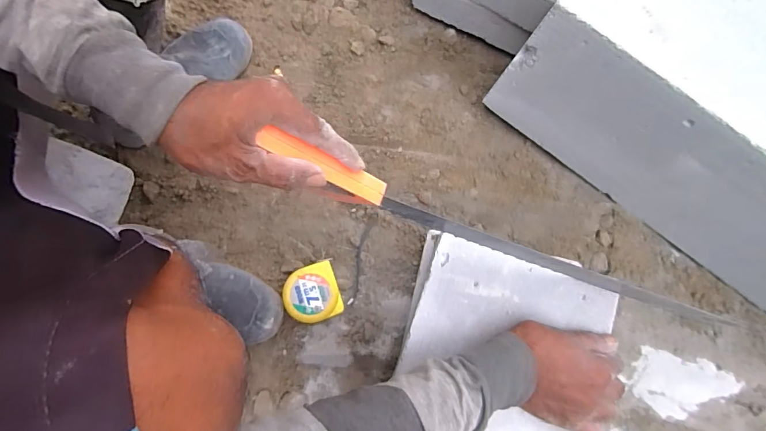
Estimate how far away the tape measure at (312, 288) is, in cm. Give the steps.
Opposite edges: (283, 303), (338, 285)
True size ~ 7.9 cm
Apparent size = sqrt((338 - 283)**2 + (303 - 285)**2) = 58 px
Focal length ~ 410 px
Distance from the camera = focal length * true size / apparent size = 410 * 7.9 / 58 = 55.8 cm
